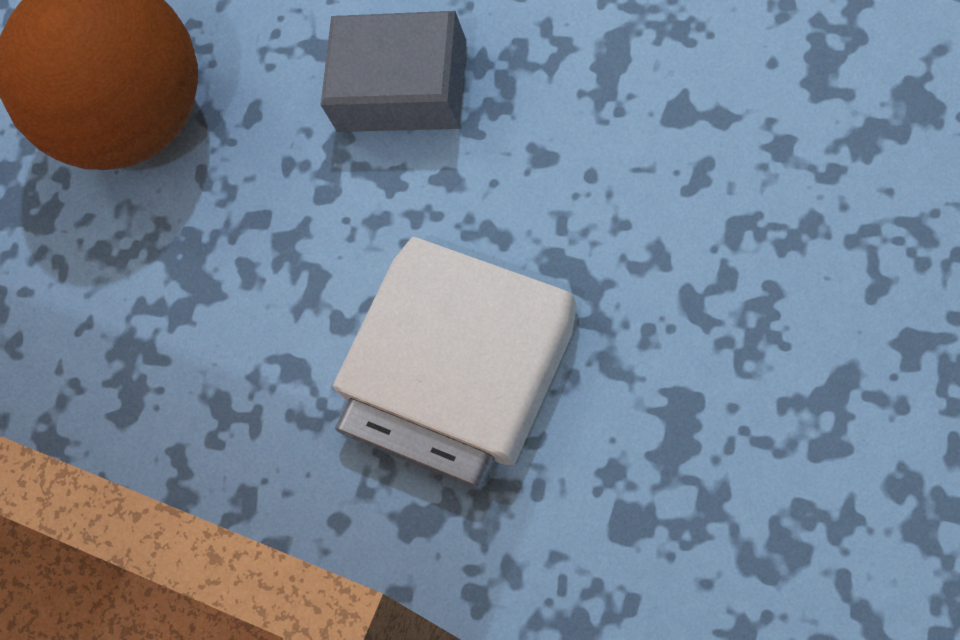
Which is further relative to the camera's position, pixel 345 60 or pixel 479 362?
pixel 345 60

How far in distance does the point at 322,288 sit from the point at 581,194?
0.195ft

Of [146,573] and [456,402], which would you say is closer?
[146,573]

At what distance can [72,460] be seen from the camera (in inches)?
11.61

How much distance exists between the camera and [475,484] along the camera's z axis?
0.882 feet

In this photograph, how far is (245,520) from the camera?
28.3 centimetres

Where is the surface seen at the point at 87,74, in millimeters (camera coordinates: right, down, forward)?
(-80, -50, 281)

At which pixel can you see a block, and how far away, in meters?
(394,71), 0.295 meters

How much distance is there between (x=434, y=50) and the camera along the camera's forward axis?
0.29 m

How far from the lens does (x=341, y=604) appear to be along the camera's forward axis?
0.644 ft

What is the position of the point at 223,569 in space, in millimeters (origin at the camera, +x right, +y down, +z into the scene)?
(-38, 37, 201)

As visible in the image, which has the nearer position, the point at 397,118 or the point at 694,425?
the point at 694,425

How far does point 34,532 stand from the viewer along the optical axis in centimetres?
28.8

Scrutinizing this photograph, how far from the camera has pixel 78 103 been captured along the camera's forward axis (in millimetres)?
282

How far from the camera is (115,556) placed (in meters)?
0.20

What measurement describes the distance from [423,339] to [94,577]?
0.274 ft

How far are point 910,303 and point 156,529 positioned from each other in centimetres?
15.3

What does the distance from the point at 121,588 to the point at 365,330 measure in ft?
0.24
